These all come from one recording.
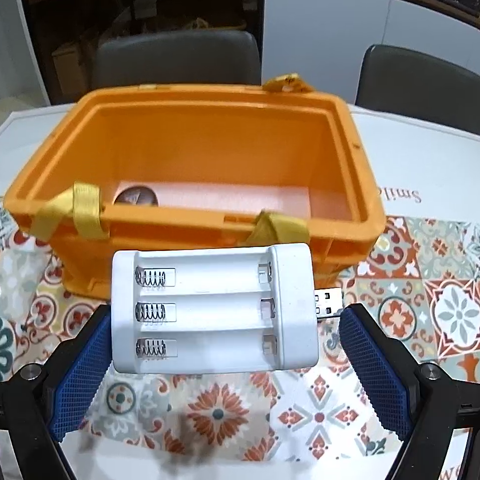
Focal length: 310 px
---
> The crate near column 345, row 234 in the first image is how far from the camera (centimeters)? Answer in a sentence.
Its depth is about 18.0 cm.
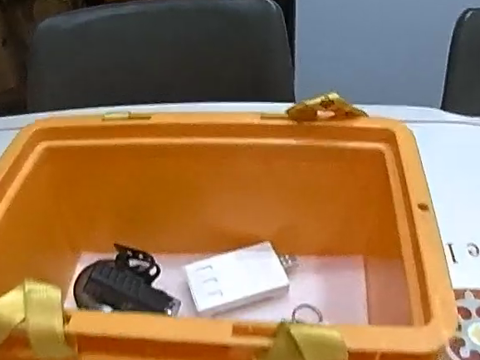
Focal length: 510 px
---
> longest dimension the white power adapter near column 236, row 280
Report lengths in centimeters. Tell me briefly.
Around 7.7 cm long.
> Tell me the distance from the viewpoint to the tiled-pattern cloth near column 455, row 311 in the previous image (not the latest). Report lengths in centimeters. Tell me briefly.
28.5 cm or so.
